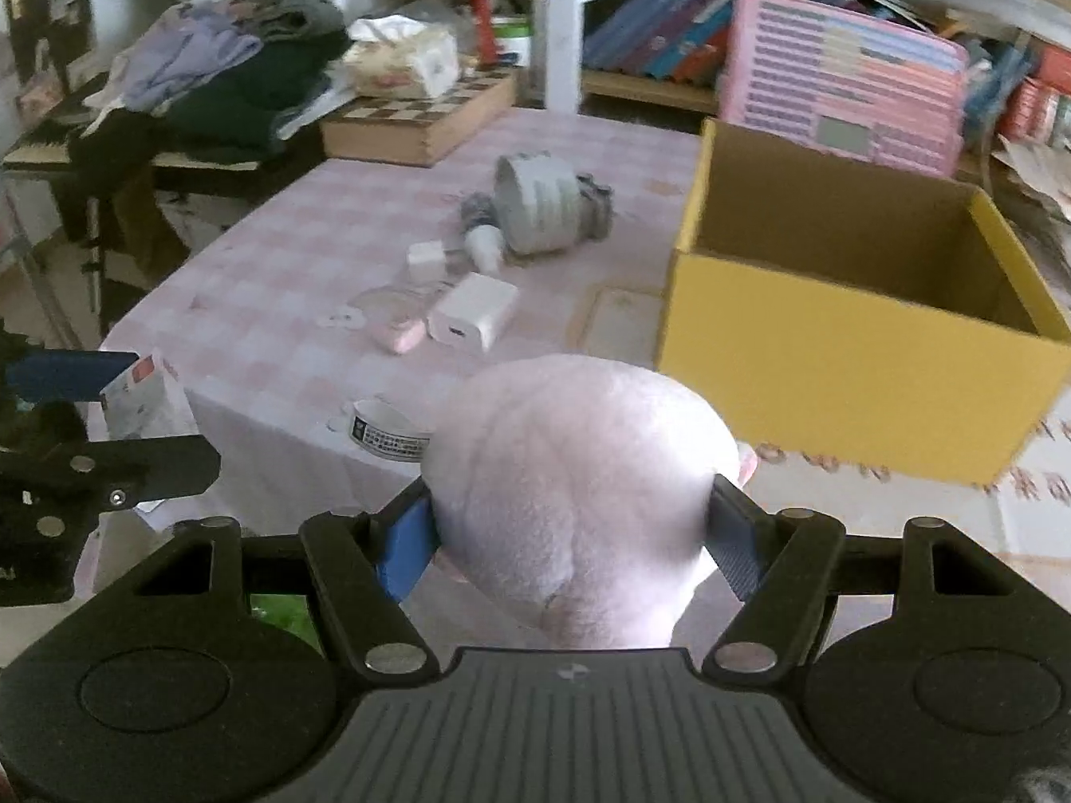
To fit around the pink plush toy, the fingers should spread 6.2cm.
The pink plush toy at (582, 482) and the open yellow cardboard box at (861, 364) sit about 22.8cm from each other.
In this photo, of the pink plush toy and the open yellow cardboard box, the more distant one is the open yellow cardboard box.
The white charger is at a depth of 38.6cm.
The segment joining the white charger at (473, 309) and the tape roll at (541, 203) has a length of 10.3cm.
